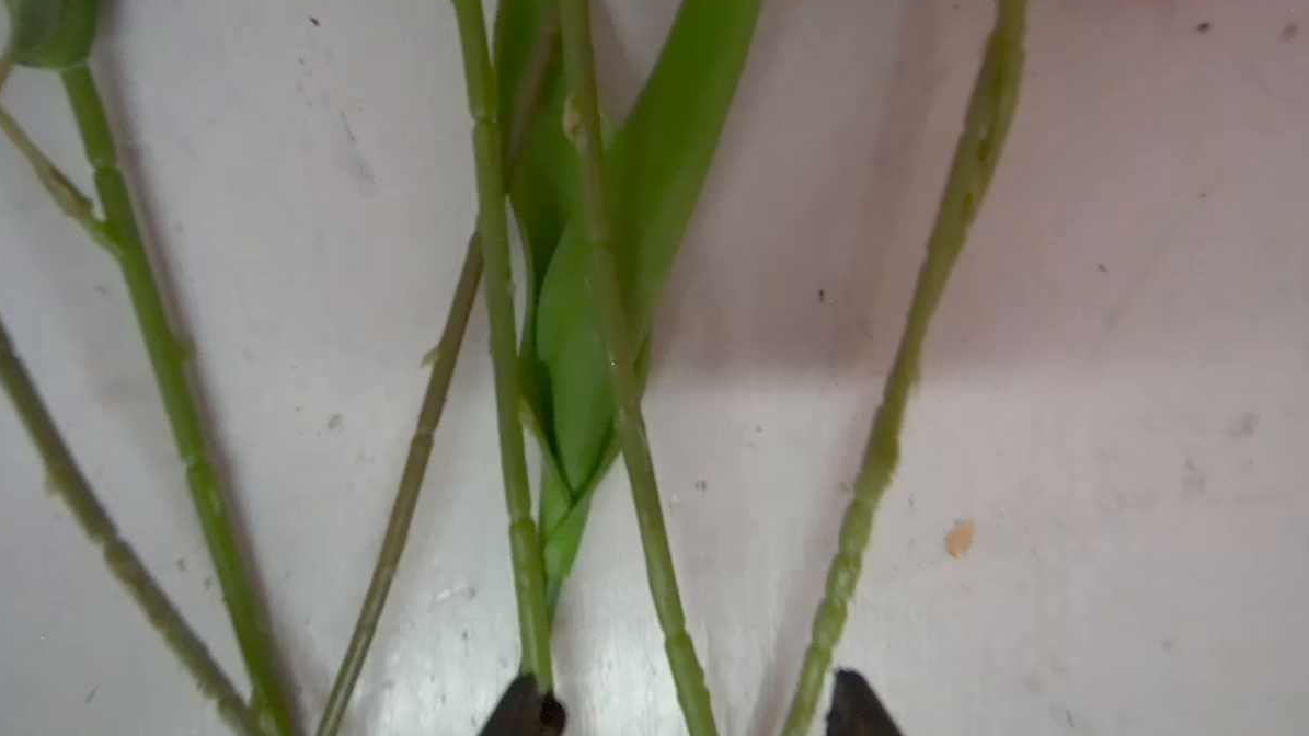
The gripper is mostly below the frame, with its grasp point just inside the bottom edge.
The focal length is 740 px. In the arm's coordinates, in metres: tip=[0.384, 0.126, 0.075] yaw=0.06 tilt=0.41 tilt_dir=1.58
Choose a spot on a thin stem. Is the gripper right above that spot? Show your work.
Thin stem: at (631, 418)
Spot straight below the gripper: (678, 537)
Gap right in the image ≈ -0.009 m
Gap up in the image ≈ 0.026 m
Image right, in the arm's axes = (cos(yaw), sin(yaw)) = (cos(0.06), sin(0.06)) = (0.998, 0.060)
Image up, in the arm's axes = (-sin(yaw), cos(yaw)) = (-0.060, 0.998)
Move = gap right × image right + gap up × image up = -0.009 × (0.998, 0.060) + 0.026 × (-0.060, 0.998) = (-0.011, 0.025) m
New position = tip + move = (0.384, 0.126) + (-0.011, 0.025) = (0.373, 0.151) m
Distance to move = √((-0.011)² + 0.025²) = 0.027 m
Lined up (within 0.02 m)? 0.027 ≥ 0.02, so no
